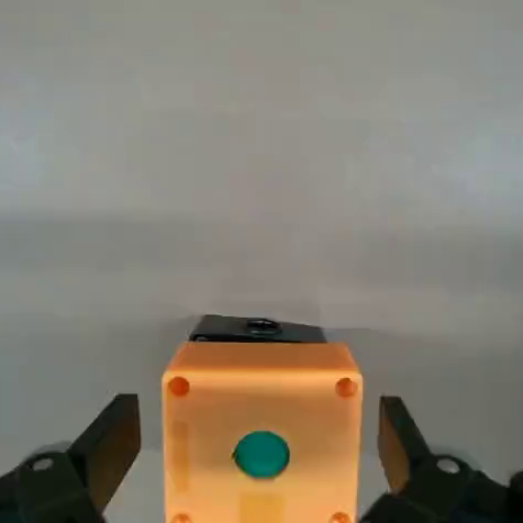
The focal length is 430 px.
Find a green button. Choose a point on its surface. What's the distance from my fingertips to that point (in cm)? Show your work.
Where the fingertips would meet: pixel (261, 403), depth ≈ 15.6 cm
Green button: pixel (262, 454), depth ≈ 16.1 cm
Ahead = object depth − fingertip depth = 16.1 − 15.6 = 0.5 cm
Right of the fingertips ≈ 0.0 cm
Down from the fingertips ≈ 2.1 cm
Total distance = √(ahead² + right² + down²) = √(0.5² + 0.0² + 2.1²) = 2.2 cm
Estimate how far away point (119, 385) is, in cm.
24.4
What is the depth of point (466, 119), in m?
0.228
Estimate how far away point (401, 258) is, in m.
0.237
